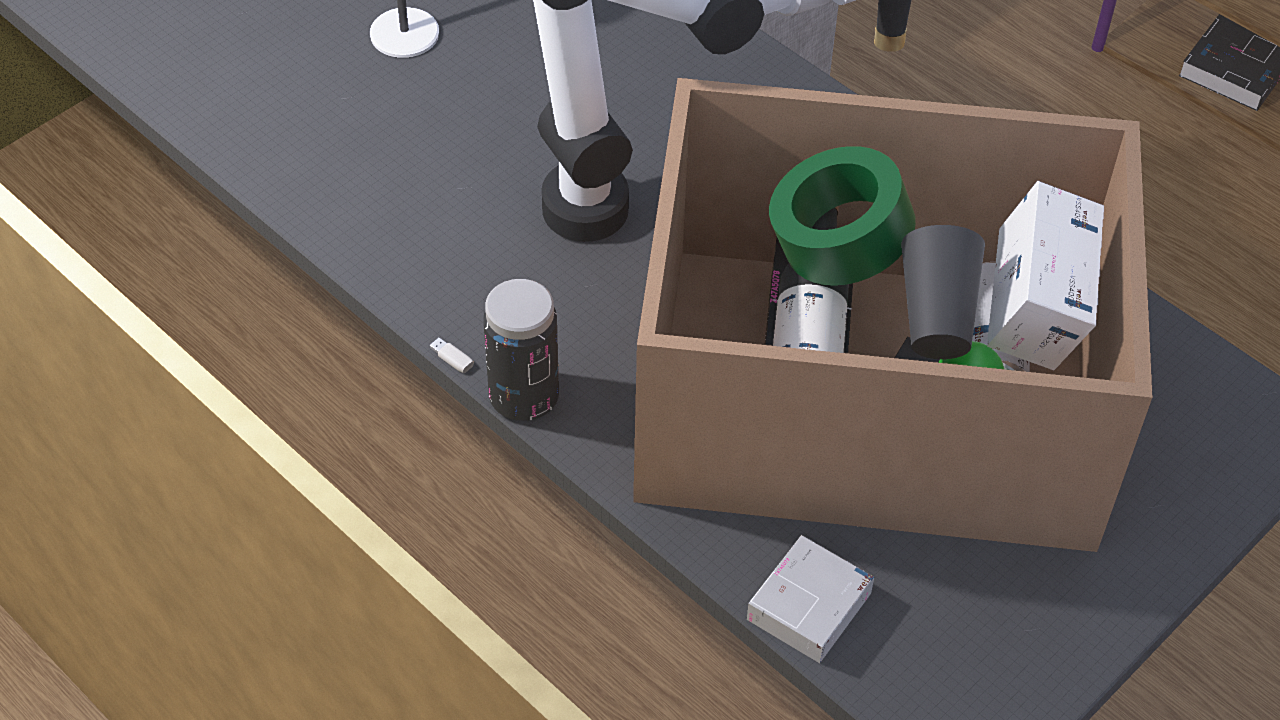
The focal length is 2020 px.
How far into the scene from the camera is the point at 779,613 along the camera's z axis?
165.8 cm

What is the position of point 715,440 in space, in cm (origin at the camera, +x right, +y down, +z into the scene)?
(6.2, 6.6, 167.1)

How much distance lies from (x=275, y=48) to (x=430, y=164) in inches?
9.29

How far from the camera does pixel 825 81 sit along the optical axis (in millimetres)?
2080

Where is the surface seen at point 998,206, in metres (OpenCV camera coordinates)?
(0.324, -0.139, 1.828)

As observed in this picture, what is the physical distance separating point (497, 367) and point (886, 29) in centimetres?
53.1

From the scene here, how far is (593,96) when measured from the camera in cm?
181.0

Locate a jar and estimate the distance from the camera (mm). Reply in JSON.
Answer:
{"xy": [521, 349], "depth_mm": 1721}

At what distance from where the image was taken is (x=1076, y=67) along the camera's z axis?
3284mm

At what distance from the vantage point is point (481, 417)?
1837mm

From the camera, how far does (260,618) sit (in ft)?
5.571

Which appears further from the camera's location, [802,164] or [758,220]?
[758,220]

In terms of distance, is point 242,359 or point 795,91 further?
point 242,359

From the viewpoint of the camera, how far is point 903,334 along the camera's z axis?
6.143 feet

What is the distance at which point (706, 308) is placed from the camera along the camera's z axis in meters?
1.888

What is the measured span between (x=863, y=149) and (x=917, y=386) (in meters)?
0.252

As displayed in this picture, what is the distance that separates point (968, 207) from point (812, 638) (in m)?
0.440

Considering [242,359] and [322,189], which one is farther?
[242,359]
